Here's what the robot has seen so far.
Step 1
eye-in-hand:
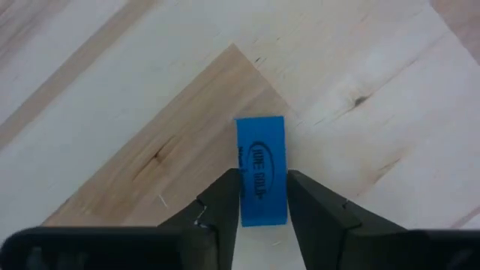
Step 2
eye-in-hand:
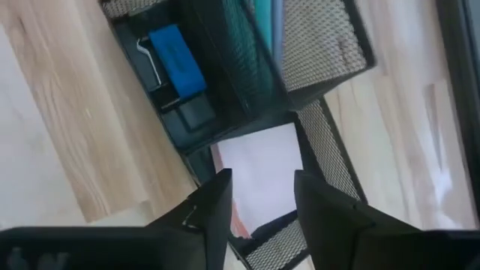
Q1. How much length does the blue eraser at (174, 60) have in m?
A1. Roughly 0.050 m.

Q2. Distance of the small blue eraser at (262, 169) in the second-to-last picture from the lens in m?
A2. About 0.089 m.

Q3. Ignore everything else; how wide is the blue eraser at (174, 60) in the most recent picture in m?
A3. 0.021 m

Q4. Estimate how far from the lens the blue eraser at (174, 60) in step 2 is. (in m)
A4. Estimated at 0.167 m.

